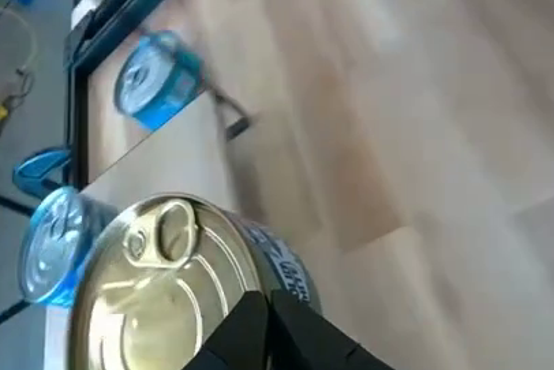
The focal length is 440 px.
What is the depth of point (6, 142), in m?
3.152
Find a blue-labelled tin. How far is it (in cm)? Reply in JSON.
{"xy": [70, 219], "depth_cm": 30.4}
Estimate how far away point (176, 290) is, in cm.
12.9
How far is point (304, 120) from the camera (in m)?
0.299
